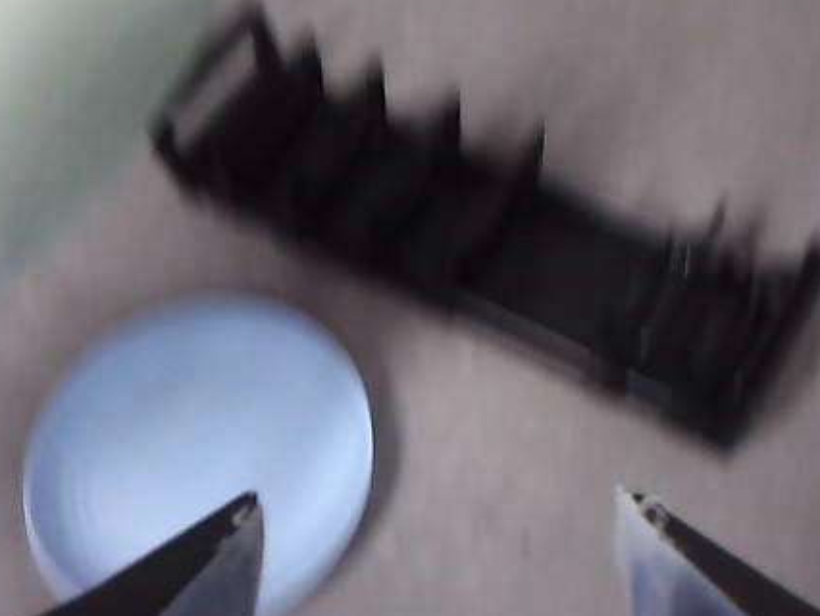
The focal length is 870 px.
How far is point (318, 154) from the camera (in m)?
0.55
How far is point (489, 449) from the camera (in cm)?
50.4
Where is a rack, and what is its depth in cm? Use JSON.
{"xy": [497, 262], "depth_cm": 54.6}
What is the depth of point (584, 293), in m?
0.53
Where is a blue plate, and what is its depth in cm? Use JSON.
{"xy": [201, 449], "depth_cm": 51.7}
